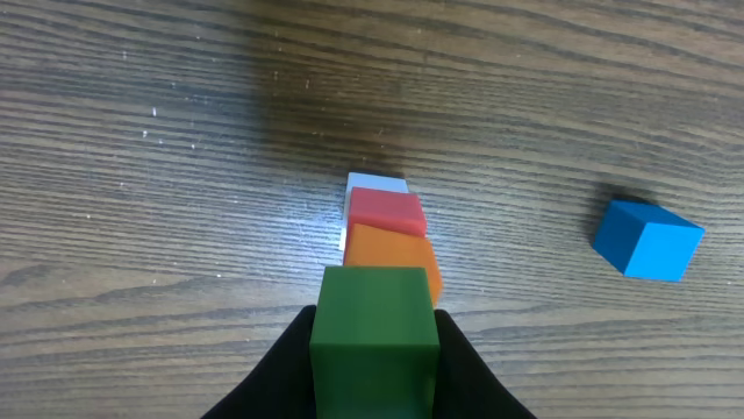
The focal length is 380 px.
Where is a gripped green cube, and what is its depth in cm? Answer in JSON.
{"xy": [376, 338], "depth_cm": 7.5}
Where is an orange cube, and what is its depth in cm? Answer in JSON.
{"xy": [380, 248], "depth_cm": 11.5}
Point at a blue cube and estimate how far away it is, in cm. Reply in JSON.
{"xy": [646, 240], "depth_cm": 15.7}
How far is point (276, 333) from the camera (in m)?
0.203
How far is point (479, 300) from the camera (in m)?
0.198
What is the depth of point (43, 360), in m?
0.206
